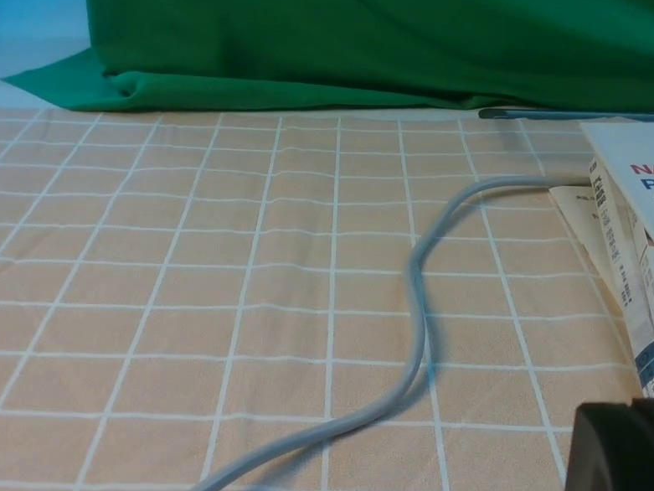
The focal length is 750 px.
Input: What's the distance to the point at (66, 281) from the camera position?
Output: 38.1 cm
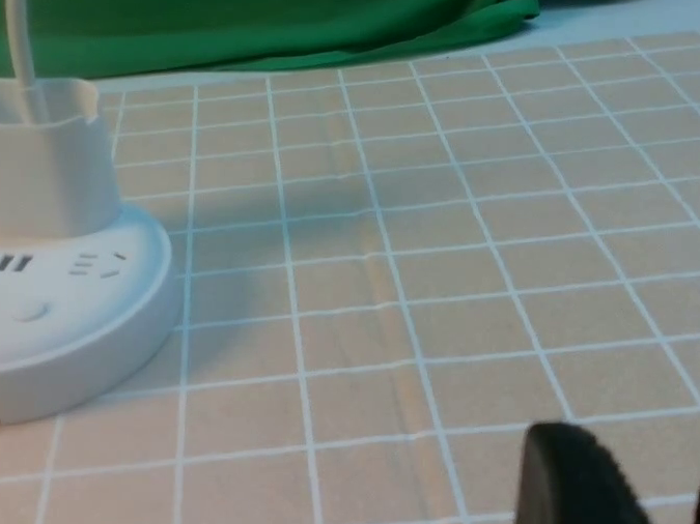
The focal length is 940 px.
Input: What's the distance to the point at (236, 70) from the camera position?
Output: 63.0 cm
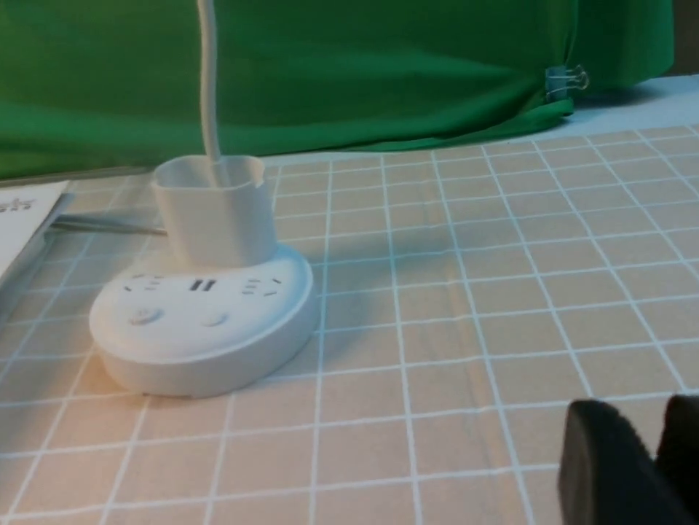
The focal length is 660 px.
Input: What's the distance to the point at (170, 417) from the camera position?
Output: 36.2 cm
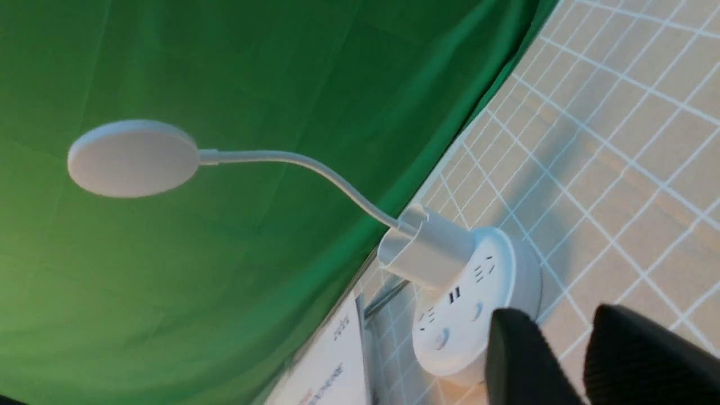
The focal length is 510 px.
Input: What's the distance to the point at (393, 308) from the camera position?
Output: 59.1 cm
